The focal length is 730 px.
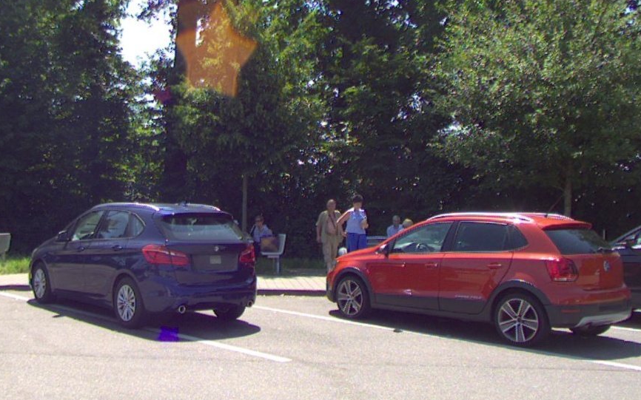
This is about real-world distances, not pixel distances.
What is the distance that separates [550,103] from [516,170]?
2.37m

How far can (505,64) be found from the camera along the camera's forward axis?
64.9ft

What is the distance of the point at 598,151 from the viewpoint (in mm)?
17790

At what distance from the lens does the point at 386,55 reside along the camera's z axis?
2583 centimetres

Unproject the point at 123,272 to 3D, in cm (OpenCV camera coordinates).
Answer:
(-256, 92, 933)

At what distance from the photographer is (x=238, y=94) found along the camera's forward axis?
17.9m

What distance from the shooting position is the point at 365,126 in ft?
90.5

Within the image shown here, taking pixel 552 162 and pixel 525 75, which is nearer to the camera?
pixel 525 75

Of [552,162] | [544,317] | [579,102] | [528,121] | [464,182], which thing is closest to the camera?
[544,317]

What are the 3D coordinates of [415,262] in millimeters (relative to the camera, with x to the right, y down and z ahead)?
(1166, 777, 9952)

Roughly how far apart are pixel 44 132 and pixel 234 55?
1040 centimetres

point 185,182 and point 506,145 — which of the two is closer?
point 506,145

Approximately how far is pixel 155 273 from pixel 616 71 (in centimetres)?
1245

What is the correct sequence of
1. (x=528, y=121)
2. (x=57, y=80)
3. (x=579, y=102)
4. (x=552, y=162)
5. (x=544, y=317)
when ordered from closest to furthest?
(x=544, y=317) → (x=579, y=102) → (x=528, y=121) → (x=552, y=162) → (x=57, y=80)

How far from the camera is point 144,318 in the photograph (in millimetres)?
8839

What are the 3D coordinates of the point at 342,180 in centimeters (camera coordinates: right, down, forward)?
(65, -65, 2552)

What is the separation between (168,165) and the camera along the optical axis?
29.1m

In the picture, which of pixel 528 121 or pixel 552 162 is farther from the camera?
pixel 552 162

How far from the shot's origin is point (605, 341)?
919 centimetres

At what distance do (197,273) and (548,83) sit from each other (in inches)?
459

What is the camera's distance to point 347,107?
26458 mm

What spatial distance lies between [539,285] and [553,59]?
907cm

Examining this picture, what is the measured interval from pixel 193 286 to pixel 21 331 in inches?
84.2
